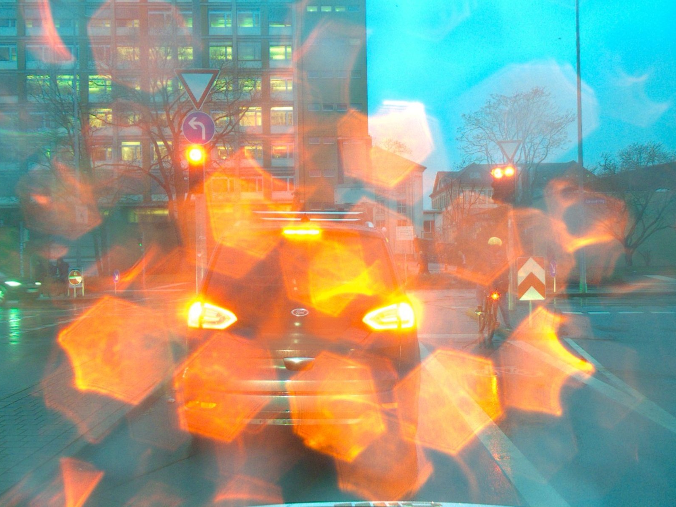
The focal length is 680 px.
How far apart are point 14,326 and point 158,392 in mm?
23577

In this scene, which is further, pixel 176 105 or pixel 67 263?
pixel 67 263

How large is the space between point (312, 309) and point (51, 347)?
85.9 ft

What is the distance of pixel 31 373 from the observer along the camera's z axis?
27.7 meters

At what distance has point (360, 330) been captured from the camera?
4.66m

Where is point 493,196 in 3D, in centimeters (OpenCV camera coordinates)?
(287, -100, 1251)

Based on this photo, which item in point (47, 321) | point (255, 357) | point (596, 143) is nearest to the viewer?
point (255, 357)

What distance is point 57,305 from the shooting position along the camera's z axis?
92.9ft

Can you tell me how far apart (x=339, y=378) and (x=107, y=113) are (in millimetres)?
9099

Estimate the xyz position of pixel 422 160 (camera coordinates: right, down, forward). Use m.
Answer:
(1.96, -2.04, 15.76)

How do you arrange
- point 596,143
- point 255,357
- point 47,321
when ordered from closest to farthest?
1. point 255,357
2. point 596,143
3. point 47,321

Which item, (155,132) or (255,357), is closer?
(255,357)

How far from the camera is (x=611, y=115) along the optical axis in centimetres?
1186

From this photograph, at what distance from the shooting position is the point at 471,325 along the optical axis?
1253 cm

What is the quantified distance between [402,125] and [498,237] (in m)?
4.44

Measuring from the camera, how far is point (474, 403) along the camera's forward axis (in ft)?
40.4

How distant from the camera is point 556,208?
12292mm

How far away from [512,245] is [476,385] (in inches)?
99.0

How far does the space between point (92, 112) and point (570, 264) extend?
8938 mm

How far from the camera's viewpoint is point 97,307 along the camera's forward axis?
28883 mm

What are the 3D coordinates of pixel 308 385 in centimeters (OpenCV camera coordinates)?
(-20, 85, 464)

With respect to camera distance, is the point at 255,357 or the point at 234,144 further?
the point at 234,144

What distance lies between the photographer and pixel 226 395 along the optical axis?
15.4 feet
